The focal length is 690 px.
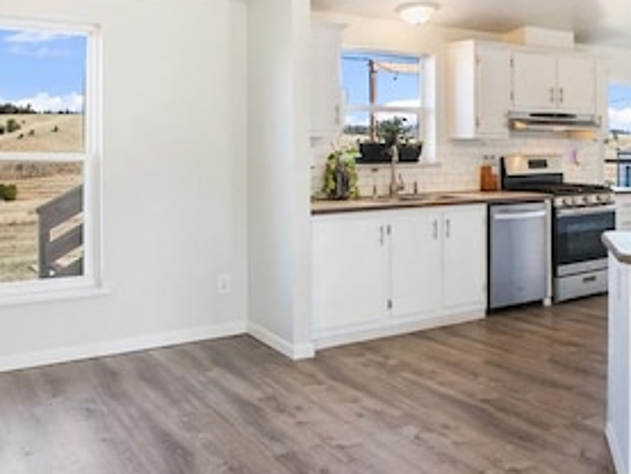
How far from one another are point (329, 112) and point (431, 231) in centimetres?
114

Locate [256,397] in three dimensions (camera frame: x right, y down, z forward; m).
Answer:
(-0.29, 0.85, 3.88)

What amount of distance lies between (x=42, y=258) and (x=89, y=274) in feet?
0.98

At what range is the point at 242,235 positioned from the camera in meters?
5.21

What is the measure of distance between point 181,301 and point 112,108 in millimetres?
1384

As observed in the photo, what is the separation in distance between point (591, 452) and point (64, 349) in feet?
11.0

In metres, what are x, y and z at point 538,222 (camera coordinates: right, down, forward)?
(1.87, -0.13, 5.54)

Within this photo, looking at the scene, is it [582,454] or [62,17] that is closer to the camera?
[582,454]

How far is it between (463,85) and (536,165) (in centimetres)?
116

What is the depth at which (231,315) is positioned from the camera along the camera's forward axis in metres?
5.24

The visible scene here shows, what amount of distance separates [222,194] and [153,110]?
2.42 feet

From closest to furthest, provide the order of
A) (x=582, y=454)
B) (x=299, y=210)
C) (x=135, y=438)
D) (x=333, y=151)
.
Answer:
(x=582, y=454) → (x=135, y=438) → (x=299, y=210) → (x=333, y=151)

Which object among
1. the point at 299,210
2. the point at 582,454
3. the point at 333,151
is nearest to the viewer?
the point at 582,454

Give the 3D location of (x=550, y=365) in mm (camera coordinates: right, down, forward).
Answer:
(1434, 781, 4074)

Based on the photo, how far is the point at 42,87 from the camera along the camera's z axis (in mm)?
4709

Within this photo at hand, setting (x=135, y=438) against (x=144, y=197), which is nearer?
(x=135, y=438)

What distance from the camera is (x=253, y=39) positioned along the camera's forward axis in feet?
16.3

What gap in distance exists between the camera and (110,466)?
10.3ft

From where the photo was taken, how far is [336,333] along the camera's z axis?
4753mm

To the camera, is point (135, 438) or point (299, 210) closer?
point (135, 438)

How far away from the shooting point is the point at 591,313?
17.4 feet

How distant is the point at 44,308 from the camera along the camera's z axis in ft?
15.5

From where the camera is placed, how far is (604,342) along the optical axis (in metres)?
4.45
